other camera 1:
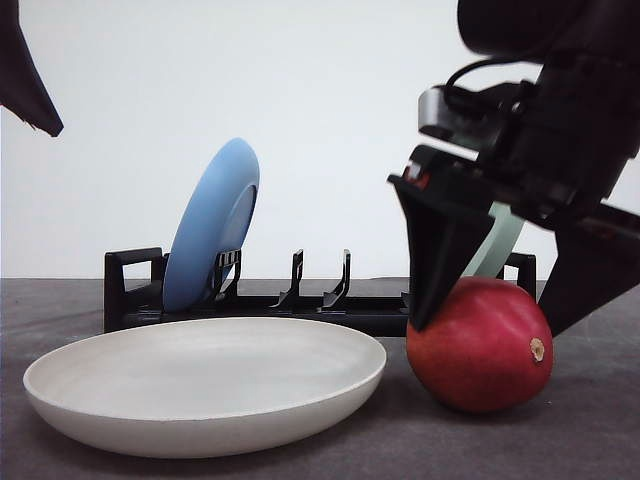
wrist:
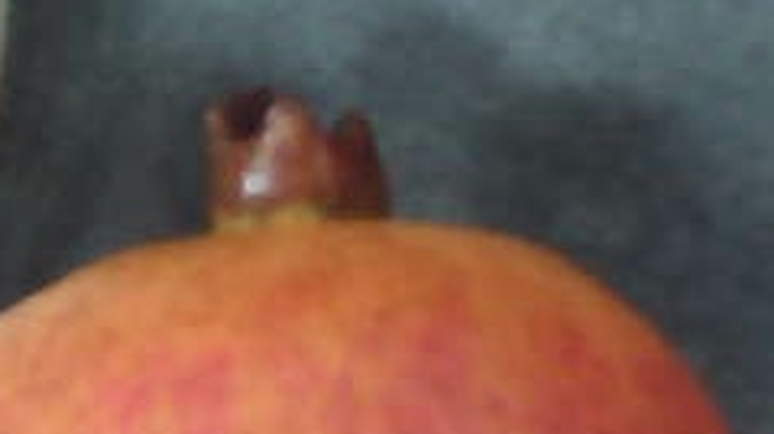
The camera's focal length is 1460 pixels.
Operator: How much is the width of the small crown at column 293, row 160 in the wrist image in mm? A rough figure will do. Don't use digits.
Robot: Fourteen millimetres
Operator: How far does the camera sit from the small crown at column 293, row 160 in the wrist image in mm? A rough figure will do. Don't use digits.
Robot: One hundred nineteen millimetres
